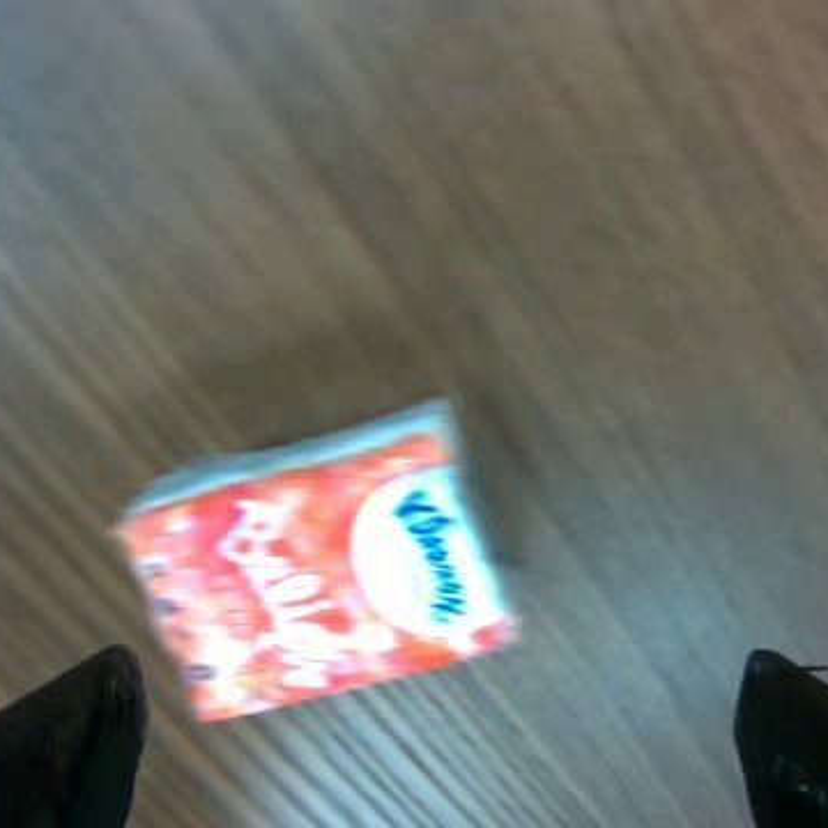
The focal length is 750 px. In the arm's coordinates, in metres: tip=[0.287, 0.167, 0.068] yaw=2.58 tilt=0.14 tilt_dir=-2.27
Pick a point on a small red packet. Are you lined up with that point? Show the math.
Small red packet: at (307, 553)
Where the gripper would land: (436, 520)
Error right in the image ~ -0.026 m
Error up in the image ~ -0.008 m
Image right, in the arm's axes = (cos(yaw), sin(yaw)) = (cos(2.58), sin(2.58)) = (-0.846, 0.533)
Image up, in the arm's axes = (-sin(yaw), cos(yaw)) = (-0.533, -0.846)
Move = error right * image right + error up * image up = -0.026 * (-0.846, 0.533) + (-0.008) * (-0.533, -0.846) = (0.026, -0.007) m
New position = tip + move = (0.287, 0.167) + (0.026, -0.007) = (0.313, 0.160) m
Length of the move = sqrt(0.026**2 + (-0.007)**2) = 0.027 m
Lined up (within 0.02 m)? 0.027 >= 0.02, so no
